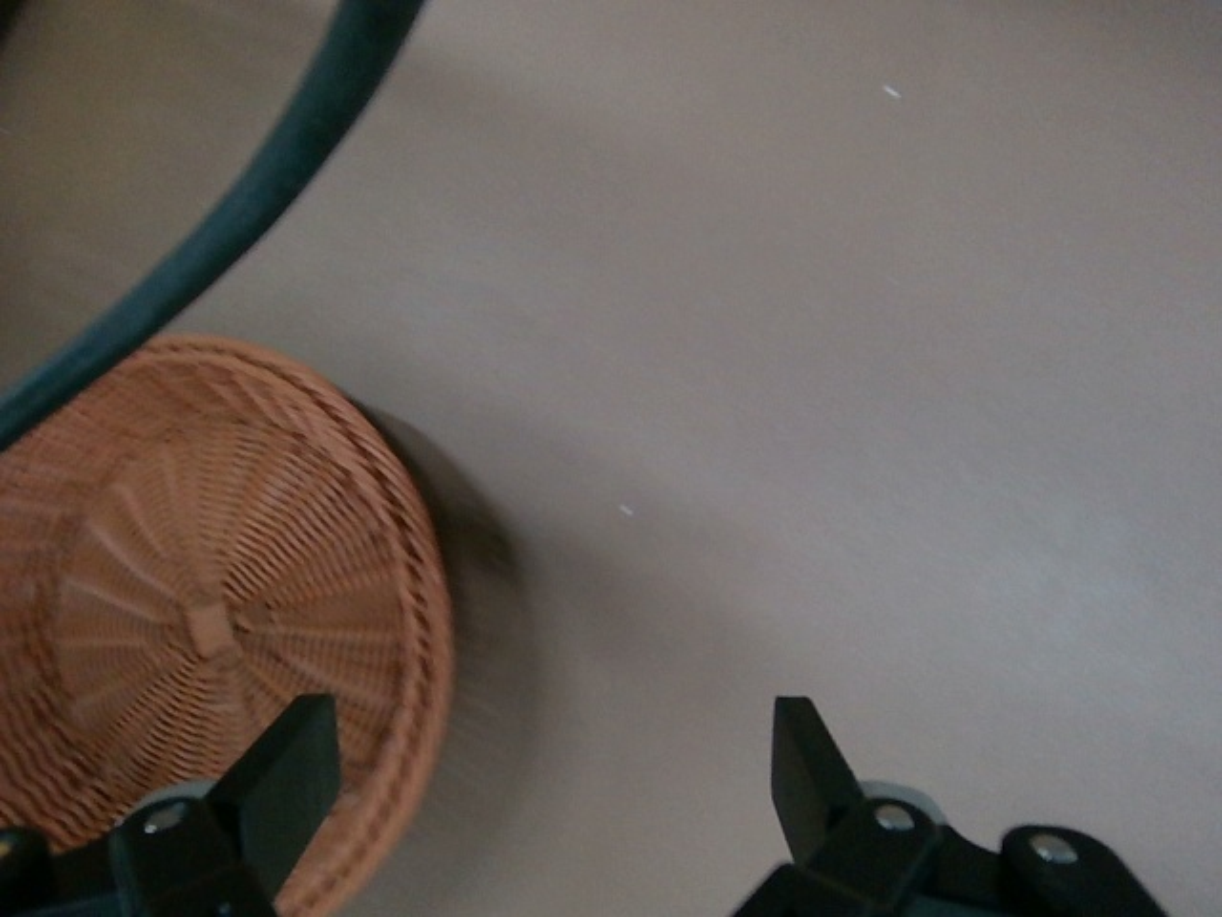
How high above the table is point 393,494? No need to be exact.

2 inches

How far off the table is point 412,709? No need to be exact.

2 inches

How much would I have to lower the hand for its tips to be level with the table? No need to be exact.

8 inches

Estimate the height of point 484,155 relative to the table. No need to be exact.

0 inches

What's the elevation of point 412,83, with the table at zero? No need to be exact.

0 inches

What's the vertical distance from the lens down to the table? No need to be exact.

14 inches

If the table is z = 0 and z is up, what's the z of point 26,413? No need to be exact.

6 inches

